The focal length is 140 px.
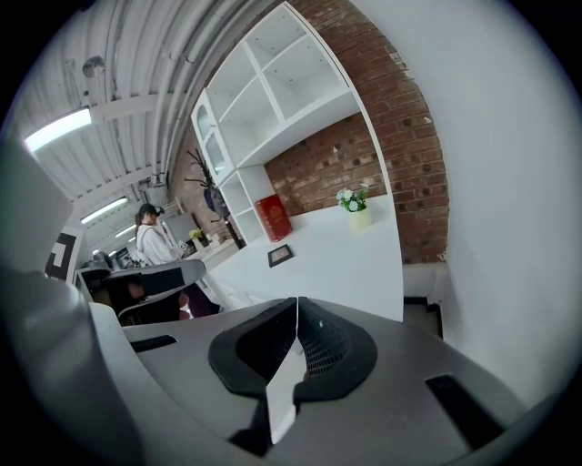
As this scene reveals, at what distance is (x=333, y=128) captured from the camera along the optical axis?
0.629 metres

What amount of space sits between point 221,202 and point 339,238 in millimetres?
1064

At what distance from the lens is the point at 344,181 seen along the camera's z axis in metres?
0.745

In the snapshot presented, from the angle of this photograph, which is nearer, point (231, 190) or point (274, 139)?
point (274, 139)

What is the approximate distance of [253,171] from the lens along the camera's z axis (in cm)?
81.7

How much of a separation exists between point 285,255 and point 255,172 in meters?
0.590

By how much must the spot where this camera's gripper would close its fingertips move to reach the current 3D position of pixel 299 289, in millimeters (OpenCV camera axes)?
(13, 112, 276)

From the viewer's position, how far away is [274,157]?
32.31 inches

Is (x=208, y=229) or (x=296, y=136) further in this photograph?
(x=208, y=229)

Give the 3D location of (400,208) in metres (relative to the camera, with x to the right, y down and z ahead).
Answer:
(0.563, -0.134, 0.641)

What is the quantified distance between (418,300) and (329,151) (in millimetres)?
1152

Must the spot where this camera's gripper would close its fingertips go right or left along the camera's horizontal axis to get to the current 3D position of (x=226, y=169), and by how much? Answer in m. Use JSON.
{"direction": "left", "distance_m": 0.429}

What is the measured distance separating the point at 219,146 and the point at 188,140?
1.492 metres

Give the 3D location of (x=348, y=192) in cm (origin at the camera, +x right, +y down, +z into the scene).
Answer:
(20.2, -16.1, 51.0)

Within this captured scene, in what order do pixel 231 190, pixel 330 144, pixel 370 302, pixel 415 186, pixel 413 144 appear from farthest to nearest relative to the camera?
pixel 231 190 → pixel 330 144 → pixel 415 186 → pixel 413 144 → pixel 370 302

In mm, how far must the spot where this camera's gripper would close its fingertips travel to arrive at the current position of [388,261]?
339

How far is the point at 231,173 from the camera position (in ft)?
2.494

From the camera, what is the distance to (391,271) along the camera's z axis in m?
0.295

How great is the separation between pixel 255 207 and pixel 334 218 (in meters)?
0.484

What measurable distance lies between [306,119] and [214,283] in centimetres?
168.2

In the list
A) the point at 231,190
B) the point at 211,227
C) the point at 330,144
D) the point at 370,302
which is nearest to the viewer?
the point at 370,302

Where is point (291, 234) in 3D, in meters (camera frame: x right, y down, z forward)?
(-0.038, 0.007, 0.873)

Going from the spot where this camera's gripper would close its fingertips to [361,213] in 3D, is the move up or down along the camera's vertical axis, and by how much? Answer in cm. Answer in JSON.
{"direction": "up", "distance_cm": 13.7}

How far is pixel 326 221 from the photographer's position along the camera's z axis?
2.710ft

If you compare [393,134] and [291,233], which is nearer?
[393,134]

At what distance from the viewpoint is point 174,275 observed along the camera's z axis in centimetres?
11.1

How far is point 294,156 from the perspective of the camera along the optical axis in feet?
2.712
